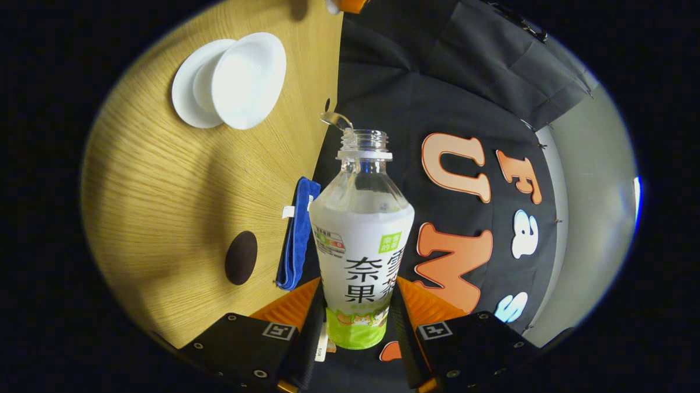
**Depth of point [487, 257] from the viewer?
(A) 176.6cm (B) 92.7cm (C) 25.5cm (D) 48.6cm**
D

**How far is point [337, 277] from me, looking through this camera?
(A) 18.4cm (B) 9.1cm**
B

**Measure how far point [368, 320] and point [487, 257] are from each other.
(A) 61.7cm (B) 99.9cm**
A

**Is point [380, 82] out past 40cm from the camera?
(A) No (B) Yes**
B

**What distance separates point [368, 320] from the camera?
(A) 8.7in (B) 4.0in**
B

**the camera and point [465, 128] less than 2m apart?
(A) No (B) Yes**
B

